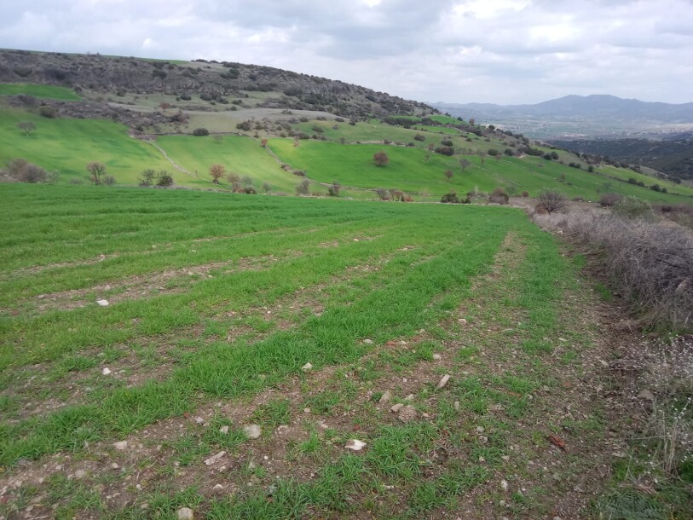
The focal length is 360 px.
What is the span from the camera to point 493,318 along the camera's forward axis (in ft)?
27.3

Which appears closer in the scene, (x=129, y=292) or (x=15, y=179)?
(x=129, y=292)

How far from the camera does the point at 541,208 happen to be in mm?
39719

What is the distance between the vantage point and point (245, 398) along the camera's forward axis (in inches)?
199

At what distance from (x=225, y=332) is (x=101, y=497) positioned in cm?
331

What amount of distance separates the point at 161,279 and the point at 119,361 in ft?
12.5

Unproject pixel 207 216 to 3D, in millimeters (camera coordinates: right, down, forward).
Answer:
(-6321, -1958, 16562)

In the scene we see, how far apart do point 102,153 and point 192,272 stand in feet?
216

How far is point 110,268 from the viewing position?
9.52m

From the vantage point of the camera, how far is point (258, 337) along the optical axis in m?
6.65

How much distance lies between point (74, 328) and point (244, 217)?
11.2 metres

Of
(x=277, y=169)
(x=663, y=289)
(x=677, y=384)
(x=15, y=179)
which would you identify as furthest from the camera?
(x=277, y=169)

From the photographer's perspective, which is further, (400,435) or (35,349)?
(35,349)

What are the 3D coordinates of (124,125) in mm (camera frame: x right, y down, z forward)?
(-47246, -28510, 77312)

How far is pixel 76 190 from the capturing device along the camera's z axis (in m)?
21.0

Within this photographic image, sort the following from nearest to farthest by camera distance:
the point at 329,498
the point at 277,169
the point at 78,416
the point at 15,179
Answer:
1. the point at 329,498
2. the point at 78,416
3. the point at 15,179
4. the point at 277,169

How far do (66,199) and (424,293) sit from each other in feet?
60.7

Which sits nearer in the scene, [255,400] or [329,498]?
[329,498]

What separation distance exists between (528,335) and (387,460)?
15.7 ft

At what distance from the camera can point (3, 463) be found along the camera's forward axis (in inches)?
151

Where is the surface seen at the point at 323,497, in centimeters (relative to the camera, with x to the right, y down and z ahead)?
(-24, 243, 373)

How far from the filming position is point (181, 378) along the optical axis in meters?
5.29

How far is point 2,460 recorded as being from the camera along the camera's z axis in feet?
12.6
